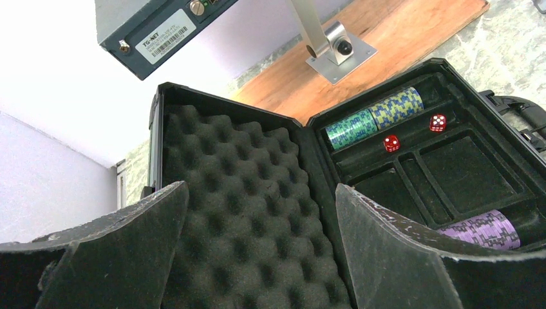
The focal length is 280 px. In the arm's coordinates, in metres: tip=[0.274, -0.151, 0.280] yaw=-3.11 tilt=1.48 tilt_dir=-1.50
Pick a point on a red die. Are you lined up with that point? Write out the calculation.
Red die: at (438, 121)
Going straight down, the gripper lands at: (349, 273)
Offset right in the picture ≈ 0.151 m
Offset up in the picture ≈ 0.177 m
Picture right, in the arm's axes = (cos(yaw), sin(yaw)) = (cos(-3.11), sin(-3.11)) = (-1.000, -0.032)
Picture up, in the arm's axes = (-sin(yaw), cos(yaw)) = (0.032, -1.000)
Move = offset right · picture right + offset up · picture up = 0.151 · (-1.000, -0.032) + 0.177 · (0.032, -1.000) = (-0.145, -0.182) m
Target = tip + move = (0.274, -0.151) + (-0.145, -0.182) = (0.129, -0.333) m
Distance to move = √((-0.145)² + (-0.182)²) = 0.233 m
Lined up (within 0.02 m)? 0.233 ≥ 0.02, so no
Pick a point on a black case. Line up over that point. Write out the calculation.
Black case: at (463, 172)
Going straight down, the gripper lands at: (349, 273)
Offset right in the picture ≈ 0.158 m
Offset up in the picture ≈ 0.108 m
Picture right, in the arm's axes = (cos(yaw), sin(yaw)) = (cos(-3.11), sin(-3.11)) = (-1.000, -0.032)
Picture up, in the arm's axes = (-sin(yaw), cos(yaw)) = (0.032, -1.000)
Move = offset right · picture right + offset up · picture up = 0.158 · (-1.000, -0.032) + 0.108 · (0.032, -1.000) = (-0.155, -0.113) m
Target = tip + move = (0.274, -0.151) + (-0.155, -0.113) = (0.119, -0.264) m
Distance to move = √((-0.155)² + (-0.113)²) = 0.192 m
Lined up before moving (within 0.02 m)? 0.192 ≥ 0.02, so no
